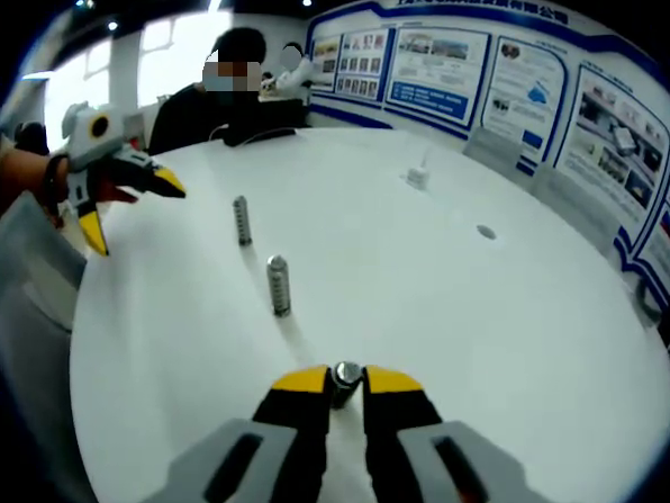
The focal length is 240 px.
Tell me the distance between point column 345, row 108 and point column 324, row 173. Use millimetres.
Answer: 3278 mm
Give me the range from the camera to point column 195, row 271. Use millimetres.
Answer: 212 mm
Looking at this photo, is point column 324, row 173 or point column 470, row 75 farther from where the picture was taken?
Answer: point column 470, row 75
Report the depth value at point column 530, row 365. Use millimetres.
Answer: 156 mm
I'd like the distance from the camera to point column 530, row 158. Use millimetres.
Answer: 1303 mm
